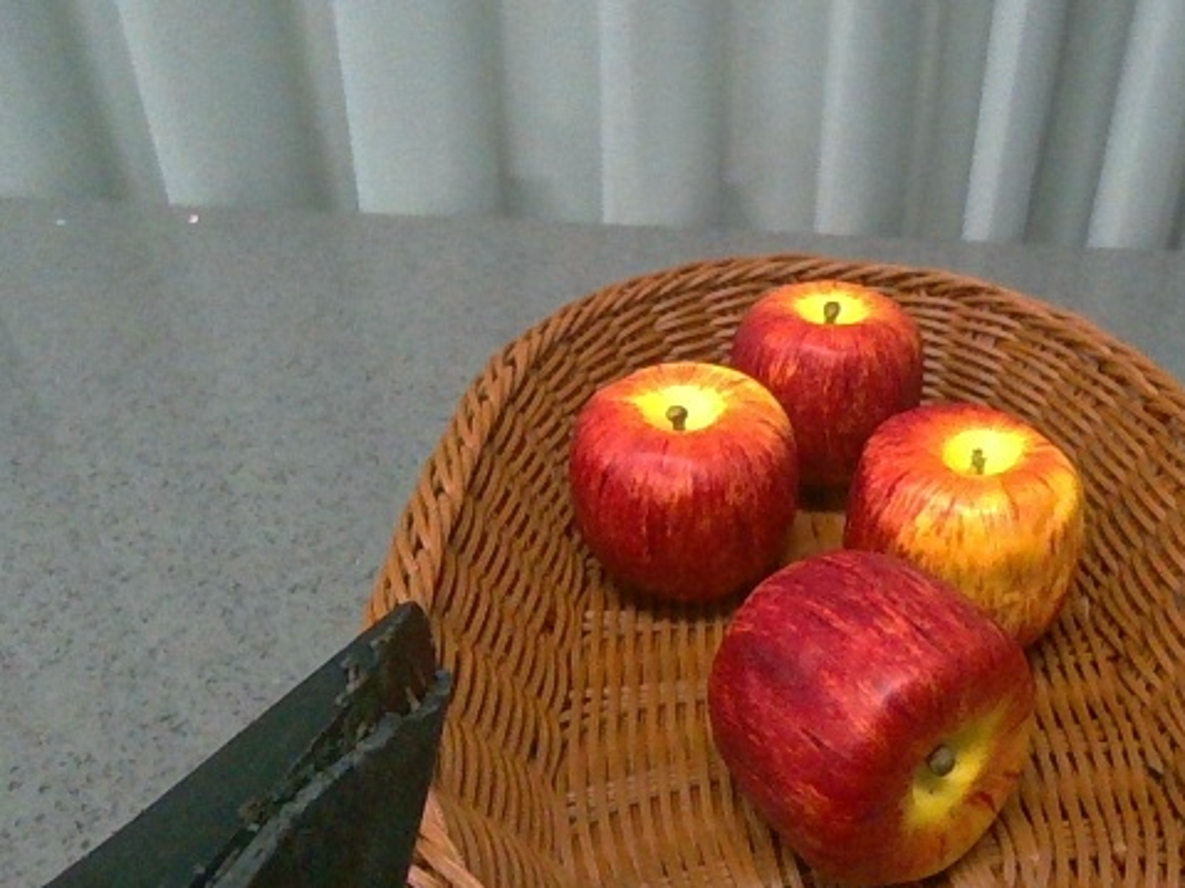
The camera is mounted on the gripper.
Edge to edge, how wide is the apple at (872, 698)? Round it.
8 centimetres
